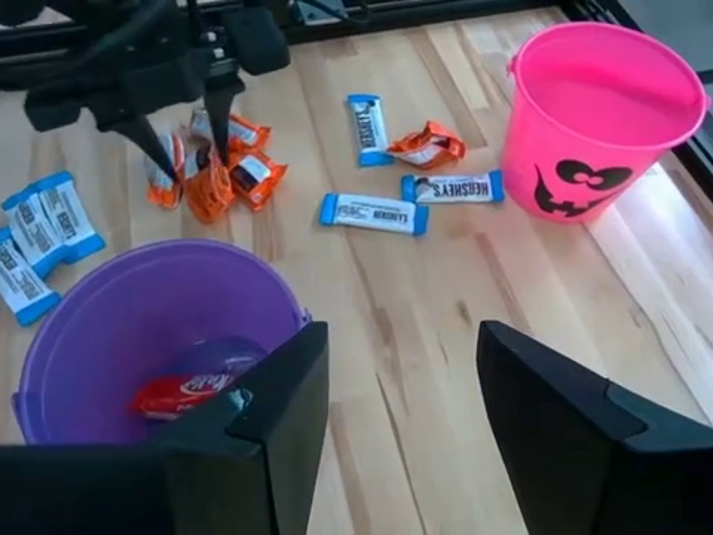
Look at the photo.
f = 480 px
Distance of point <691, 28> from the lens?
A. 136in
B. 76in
B.

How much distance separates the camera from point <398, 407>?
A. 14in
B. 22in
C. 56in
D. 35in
A.

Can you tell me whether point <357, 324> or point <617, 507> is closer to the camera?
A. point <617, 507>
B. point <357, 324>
A.

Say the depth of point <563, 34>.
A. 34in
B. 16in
B.

